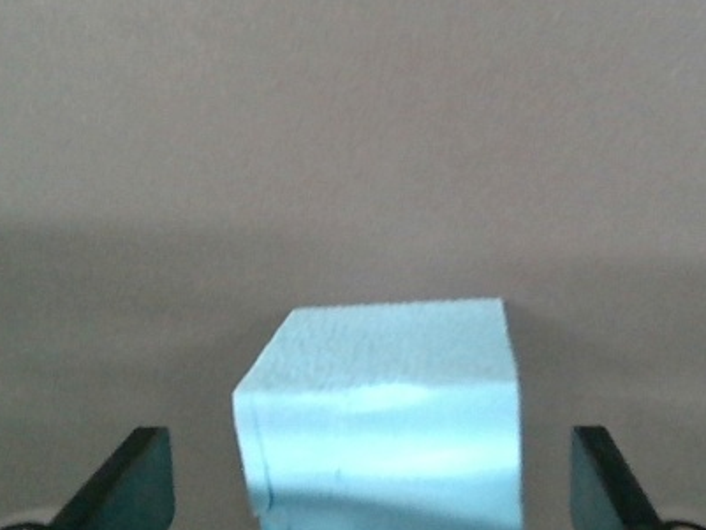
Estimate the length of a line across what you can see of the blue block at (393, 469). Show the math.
True span ≈ 5.4 cm
Opposite edges: (244, 476), (521, 463)
Apparent span = √((521 − 244)² + (476 − 463)²) = 277 px
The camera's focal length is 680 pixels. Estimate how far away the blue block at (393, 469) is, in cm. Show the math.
Distance = focal length × true span / apparent span = 680 × 5.4 / 277 = 13.3 cm
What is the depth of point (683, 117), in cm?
18.0
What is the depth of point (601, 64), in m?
0.18
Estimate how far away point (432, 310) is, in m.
0.18
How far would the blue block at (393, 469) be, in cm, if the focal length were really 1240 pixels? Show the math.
Distance = focal length × true span / apparent span = 1240 × 5.4 / 277 = 24.2 cm
